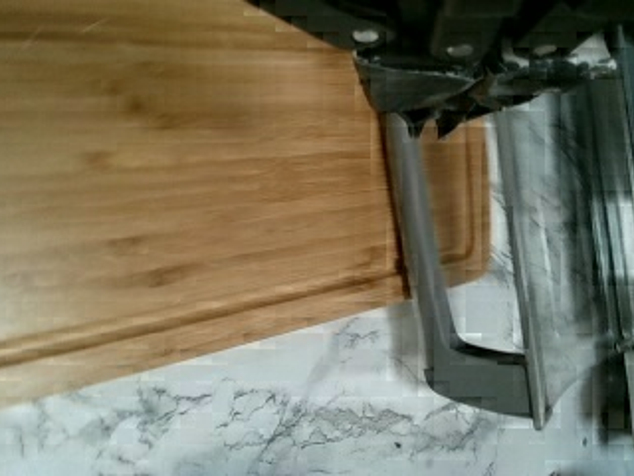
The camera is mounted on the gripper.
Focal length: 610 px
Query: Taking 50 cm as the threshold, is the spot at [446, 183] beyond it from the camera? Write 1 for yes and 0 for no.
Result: 0
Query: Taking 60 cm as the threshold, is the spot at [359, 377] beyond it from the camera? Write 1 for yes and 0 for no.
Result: 0
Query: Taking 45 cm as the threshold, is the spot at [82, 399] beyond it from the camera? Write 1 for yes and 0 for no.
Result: 0
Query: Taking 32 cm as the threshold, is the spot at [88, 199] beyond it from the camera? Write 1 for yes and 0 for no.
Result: 0
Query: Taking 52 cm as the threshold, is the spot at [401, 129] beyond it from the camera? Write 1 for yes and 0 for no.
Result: 0
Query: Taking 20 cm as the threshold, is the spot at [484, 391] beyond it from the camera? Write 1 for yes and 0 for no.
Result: 1
